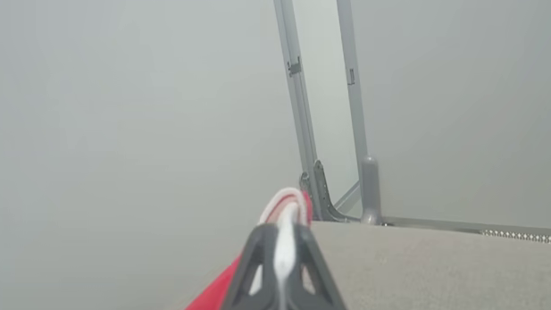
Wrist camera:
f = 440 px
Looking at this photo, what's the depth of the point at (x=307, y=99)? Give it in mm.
1098 mm
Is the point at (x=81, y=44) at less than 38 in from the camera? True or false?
True
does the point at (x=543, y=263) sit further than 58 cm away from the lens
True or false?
False
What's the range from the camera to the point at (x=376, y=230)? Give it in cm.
51 cm
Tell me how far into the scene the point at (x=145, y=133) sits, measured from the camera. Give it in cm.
71 cm
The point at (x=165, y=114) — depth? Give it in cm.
75 cm
